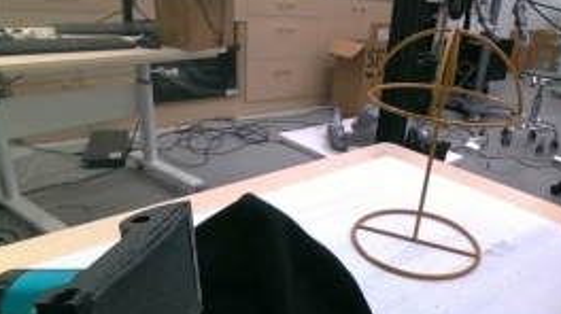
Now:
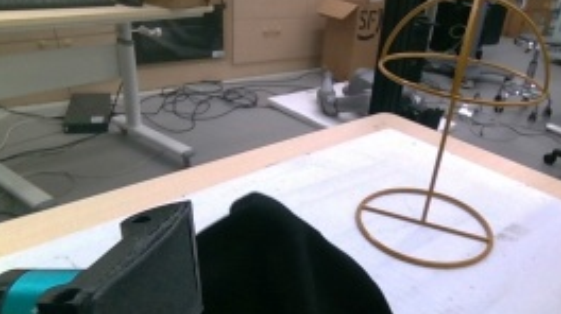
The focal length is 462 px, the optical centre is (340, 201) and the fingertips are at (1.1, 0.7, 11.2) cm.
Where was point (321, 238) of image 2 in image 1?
[299, 229]
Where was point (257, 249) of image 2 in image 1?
[244, 238]
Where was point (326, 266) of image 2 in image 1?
[303, 252]
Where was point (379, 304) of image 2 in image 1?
[354, 291]
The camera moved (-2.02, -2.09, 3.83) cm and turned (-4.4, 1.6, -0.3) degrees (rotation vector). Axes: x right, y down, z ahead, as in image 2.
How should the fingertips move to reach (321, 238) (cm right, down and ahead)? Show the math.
In image 1: (299, 229)
Lens distortion: small
With the camera's turn undone = (299, 229) rotated by (4.4, -1.6, 0.3) degrees = (286, 193)
Shift in y = 193 − 238 = -45 px
Pixels from centre = 193 − 201 = -8 px
Depth = (focal length × move down − pixels from centre × move ahead) ÷ shift = (462 × (-2.09) − (-8) × 3.83) ÷ (-45) = (-965.58 − (-30.64)) ÷ (-45) = -934.94 ÷ (-45) = 20.8 cm
Right of the camera = (x − centre x) × depth ÷ focal length = (321 − 340) × 20.8 ÷ 462 = -0.9 cm
Down from the camera = (y − centre y) × depth ÷ focal length = (238 − 201) × 20.8 ÷ 462 = 1.7 cm
Offset = (right, down, depth) − fingertips = (-0.9, 1.7, 20.8) − (1.1, 0.7, 11.2) = (-2.0, 1.0, 9.6) cm
Between the fingers? no
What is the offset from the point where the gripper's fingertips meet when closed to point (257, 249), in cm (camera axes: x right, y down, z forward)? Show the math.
In image 1: (244, 238)
Lens distortion: small
With the camera's turn undone = (244, 238) rotated by (4.4, -1.6, 0.3) degrees = (231, 202)
Shift in y = 202 − 249 = -47 px
Pixels from centre = 202 − 201 = 1 px
Depth = (focal length × move down − pixels from centre × move ahead) ÷ shift = (462 × (-2.09) − 1 × 3.83) ÷ (-47) = (-965.58 − 3.83) ÷ (-47) = -969.41 ÷ (-47) = 20.6 cm
Right of the camera = (x − centre x) × depth ÷ focal length = (257 − 340) × 20.6 ÷ 462 = -3.7 cm
Down from the camera = (y − centre y) × depth ÷ focal length = (249 − 201) × 20.6 ÷ 462 = 2.1 cm
Offset = (right, down, depth) − fingertips = (-3.7, 2.1, 20.6) − (1.1, 0.7, 11.2) = (-4.8, 1.4, 9.4) cm
Between the fingers? no
